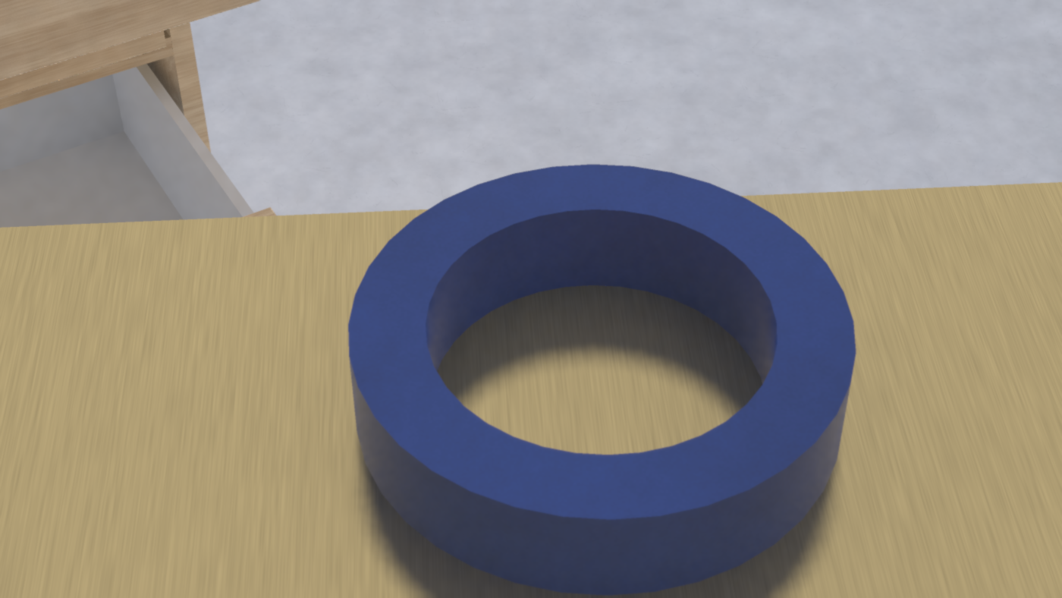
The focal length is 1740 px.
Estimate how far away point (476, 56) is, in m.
1.988
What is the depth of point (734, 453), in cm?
34.8
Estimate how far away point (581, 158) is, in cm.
185.1
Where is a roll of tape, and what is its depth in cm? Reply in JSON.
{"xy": [596, 498], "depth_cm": 34.0}
